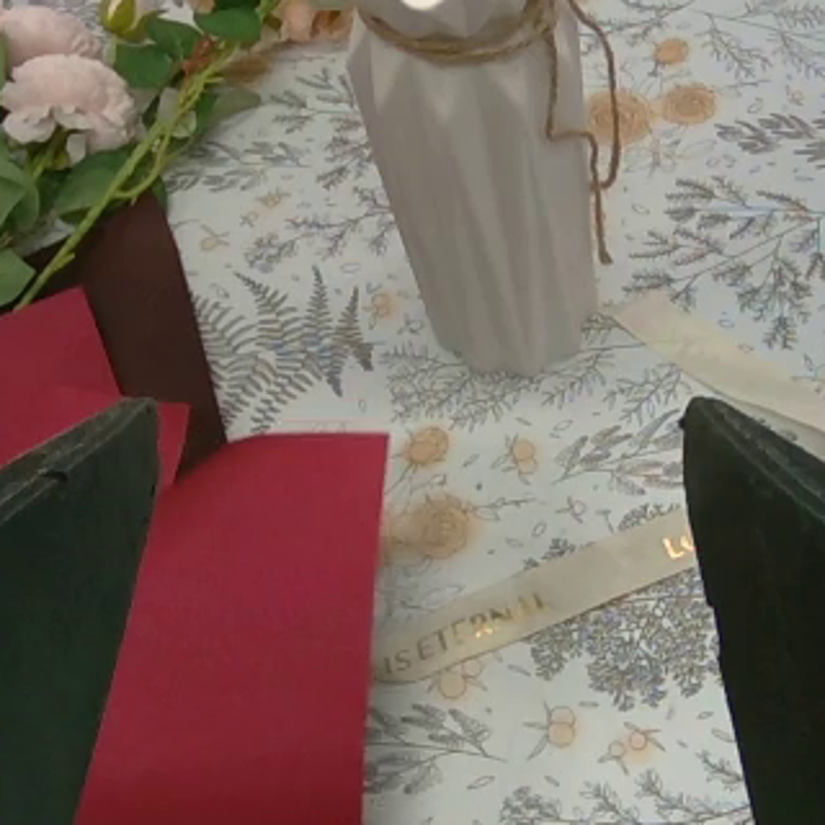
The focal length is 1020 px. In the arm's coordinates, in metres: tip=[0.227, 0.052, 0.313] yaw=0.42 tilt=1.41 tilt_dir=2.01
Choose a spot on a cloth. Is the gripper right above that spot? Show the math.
Cloth: at (581, 591)
Where the gripper would land: (553, 717)
Gap right in the image: about 0.014 m
Gap up in the image: about 0.049 m
Image right, in the arm's axes = (cos(yaw), sin(yaw)) = (cos(0.42), sin(0.42)) = (0.913, 0.408)
Image up, in the arm's axes = (-sin(yaw), cos(yaw)) = (-0.408, 0.913)
Move = gap right * image right + gap up * image up = 0.014 * (0.913, 0.408) + 0.049 * (-0.408, 0.913) = (-0.007, 0.050) m
Target = tip + move = (0.227, 0.052) + (-0.007, 0.050) = (0.220, 0.102) m
Length of the move = sqrt((-0.007)^2 + 0.050^2) = 0.050 m
Lined up (within 0.02 m)? 0.050 >= 0.02, so no
